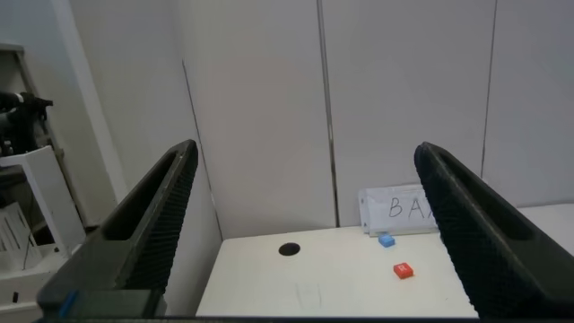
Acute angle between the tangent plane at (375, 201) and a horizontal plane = 59 degrees
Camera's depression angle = 19 degrees
